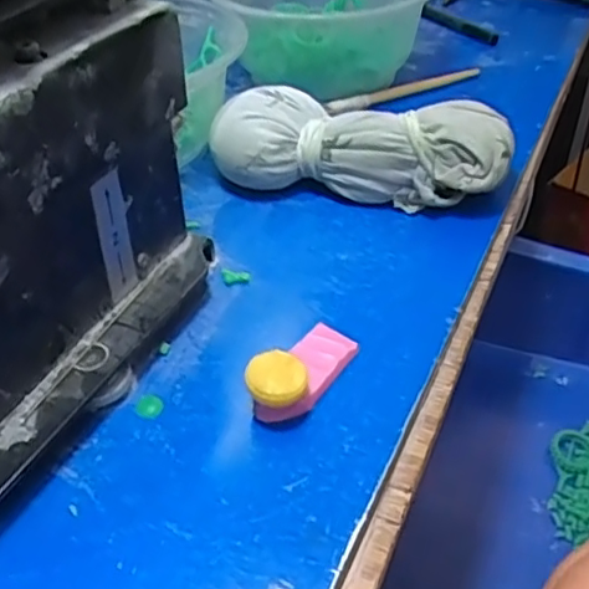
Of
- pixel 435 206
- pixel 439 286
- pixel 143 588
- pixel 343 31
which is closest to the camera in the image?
pixel 143 588

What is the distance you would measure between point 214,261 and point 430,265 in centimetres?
9.2

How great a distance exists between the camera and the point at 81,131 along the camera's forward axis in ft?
0.70

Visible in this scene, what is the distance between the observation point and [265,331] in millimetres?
278

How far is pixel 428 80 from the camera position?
0.43 metres

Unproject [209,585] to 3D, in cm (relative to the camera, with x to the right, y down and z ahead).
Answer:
(-2.4, 8.1, 20.3)

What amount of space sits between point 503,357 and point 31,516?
1.023ft

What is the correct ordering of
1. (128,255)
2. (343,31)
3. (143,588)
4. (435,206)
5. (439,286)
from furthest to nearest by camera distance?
(343,31), (435,206), (439,286), (128,255), (143,588)

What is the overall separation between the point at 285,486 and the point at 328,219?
14.4 centimetres

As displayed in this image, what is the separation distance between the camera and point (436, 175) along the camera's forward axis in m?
0.32

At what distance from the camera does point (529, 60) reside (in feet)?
1.51

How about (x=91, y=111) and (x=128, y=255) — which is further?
(x=128, y=255)

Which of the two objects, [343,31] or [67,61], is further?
[343,31]

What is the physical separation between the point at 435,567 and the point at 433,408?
14.0 cm

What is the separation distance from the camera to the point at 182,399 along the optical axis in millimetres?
254

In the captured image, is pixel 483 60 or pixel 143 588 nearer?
pixel 143 588

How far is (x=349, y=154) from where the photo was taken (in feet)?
1.06

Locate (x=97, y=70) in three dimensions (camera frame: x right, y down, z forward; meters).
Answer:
(-0.059, -0.067, 0.212)

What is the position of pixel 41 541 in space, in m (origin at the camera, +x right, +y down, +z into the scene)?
(-0.075, 0.073, 0.213)

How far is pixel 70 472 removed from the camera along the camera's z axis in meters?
0.23

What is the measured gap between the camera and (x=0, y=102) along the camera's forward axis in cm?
18.4

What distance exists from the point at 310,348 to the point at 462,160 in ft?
0.37

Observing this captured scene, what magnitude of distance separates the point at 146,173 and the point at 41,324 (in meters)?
0.07
